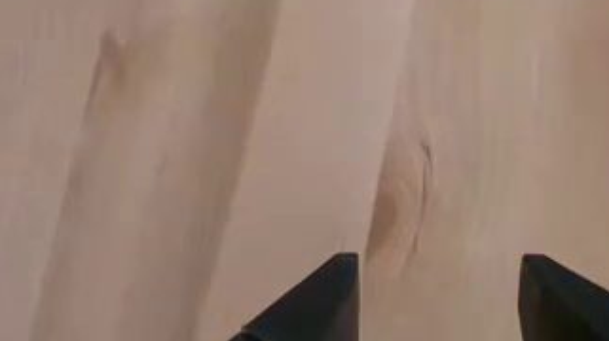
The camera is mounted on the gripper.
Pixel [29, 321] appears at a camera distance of 18.9 centimetres.
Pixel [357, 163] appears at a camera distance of 18.8 centimetres.
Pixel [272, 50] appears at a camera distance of 19.4 centimetres.
